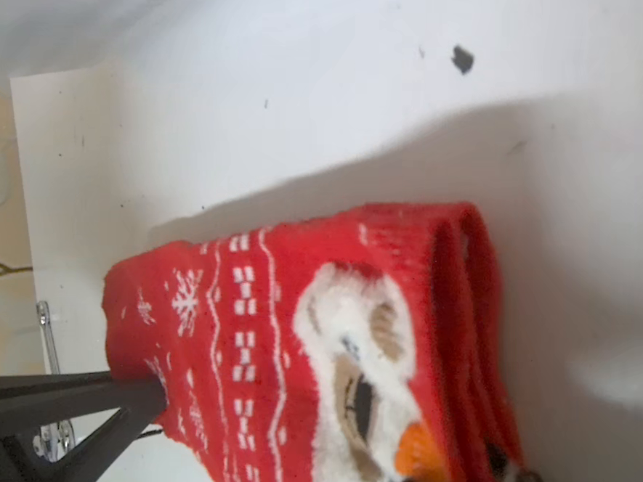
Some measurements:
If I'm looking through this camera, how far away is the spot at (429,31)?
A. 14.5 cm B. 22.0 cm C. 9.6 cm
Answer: C.
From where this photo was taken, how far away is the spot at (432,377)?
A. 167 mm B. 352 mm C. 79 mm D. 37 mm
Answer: C.
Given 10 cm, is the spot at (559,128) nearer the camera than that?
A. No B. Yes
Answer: B.
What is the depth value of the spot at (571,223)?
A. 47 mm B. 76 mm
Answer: B.
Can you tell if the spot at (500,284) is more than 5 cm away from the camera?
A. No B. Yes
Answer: B.
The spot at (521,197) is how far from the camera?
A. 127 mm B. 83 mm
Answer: B.
